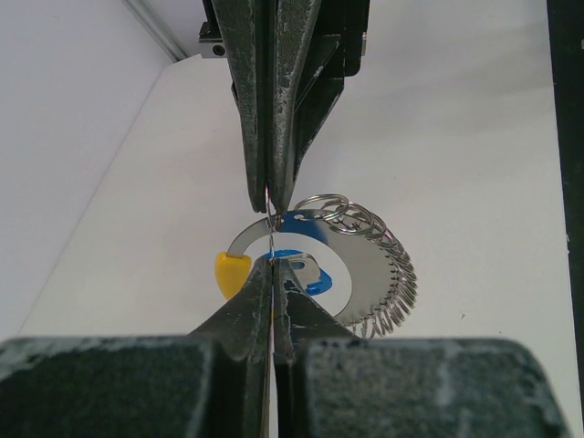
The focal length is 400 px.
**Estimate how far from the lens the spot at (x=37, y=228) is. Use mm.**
approx. 624 millimetres

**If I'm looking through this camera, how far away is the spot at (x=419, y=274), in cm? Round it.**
approx. 34 centimetres

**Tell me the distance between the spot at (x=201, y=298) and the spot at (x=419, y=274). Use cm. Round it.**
approx. 24 centimetres

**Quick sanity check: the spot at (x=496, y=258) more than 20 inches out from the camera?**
no

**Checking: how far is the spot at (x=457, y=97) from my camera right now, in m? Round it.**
approx. 0.42 metres

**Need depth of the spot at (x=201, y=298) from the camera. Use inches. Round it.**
approx. 18 inches

